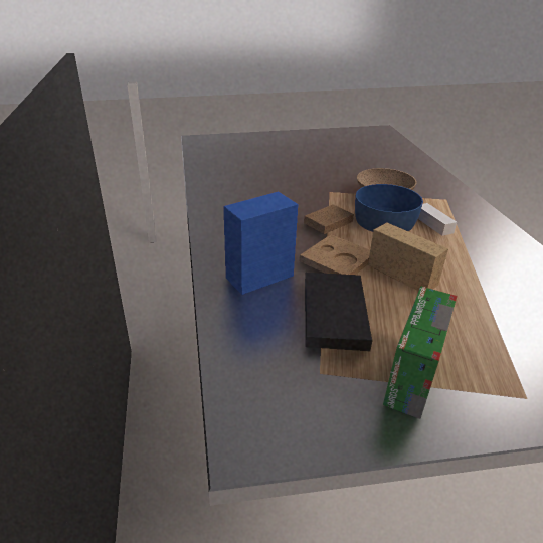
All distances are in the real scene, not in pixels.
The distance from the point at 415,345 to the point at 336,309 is 0.180 metres.
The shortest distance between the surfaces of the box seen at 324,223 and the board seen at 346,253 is 0.023 metres.
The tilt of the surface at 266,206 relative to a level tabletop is 1°.
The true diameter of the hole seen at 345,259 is 0.039 metres.
